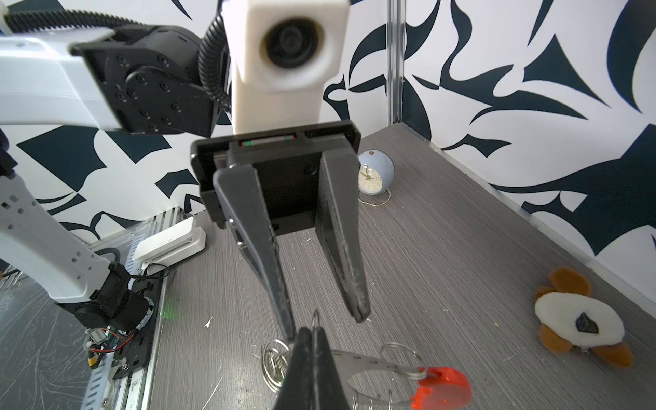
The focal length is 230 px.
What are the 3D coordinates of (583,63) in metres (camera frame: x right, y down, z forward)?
(0.353, -0.177, 0.302)

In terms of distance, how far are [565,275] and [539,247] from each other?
0.216 ft

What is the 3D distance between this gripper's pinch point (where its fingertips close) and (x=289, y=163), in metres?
0.082

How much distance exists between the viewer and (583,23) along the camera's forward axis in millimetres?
289

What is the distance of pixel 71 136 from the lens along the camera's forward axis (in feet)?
1.701

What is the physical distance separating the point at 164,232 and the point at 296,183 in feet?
1.786

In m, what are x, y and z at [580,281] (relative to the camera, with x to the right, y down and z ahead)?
(0.359, 0.093, 0.309)

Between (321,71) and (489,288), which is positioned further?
(489,288)

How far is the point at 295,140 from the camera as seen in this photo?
13.5 cm

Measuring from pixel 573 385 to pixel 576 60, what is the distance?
0.385m

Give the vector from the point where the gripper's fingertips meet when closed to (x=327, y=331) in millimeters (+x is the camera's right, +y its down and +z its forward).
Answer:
(23, 140, 281)

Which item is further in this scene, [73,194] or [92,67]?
[73,194]

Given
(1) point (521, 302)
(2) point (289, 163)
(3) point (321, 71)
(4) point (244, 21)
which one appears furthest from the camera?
(1) point (521, 302)

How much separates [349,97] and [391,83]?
0.411 feet

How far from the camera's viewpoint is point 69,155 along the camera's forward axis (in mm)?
539

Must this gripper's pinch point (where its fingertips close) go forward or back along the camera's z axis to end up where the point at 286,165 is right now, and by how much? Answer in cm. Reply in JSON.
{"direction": "forward", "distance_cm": 3.4}

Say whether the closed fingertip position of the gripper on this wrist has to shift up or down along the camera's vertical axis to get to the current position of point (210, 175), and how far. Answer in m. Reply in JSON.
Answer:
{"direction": "up", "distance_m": 0.068}

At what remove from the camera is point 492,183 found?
1.627 feet

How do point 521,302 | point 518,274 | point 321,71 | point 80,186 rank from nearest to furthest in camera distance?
point 321,71
point 521,302
point 518,274
point 80,186

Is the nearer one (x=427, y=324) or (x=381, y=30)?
(x=427, y=324)

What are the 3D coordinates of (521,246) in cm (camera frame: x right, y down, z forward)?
(34.9, 6.0, 38.4)

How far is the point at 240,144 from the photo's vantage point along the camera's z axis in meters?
0.131

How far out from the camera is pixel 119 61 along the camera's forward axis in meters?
0.149

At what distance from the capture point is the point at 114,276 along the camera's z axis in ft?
1.333

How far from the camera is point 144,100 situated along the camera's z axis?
16.5 cm

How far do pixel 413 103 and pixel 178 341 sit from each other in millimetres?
775

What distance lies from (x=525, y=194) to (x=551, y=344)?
25.7 centimetres
